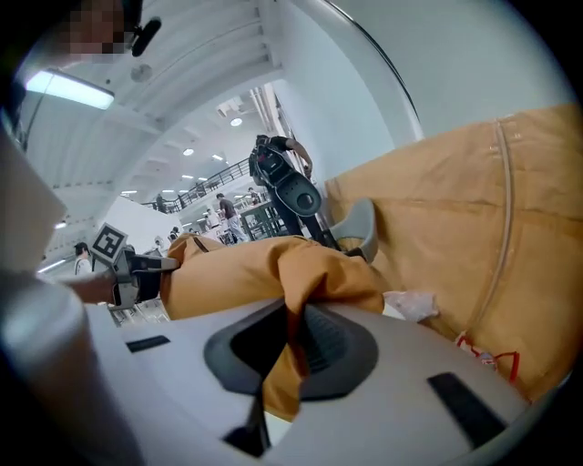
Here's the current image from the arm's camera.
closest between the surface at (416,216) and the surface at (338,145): The surface at (416,216)
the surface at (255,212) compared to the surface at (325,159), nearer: The surface at (325,159)
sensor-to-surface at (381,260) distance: 90 centimeters
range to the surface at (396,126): 46 centimeters
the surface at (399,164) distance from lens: 47 centimeters
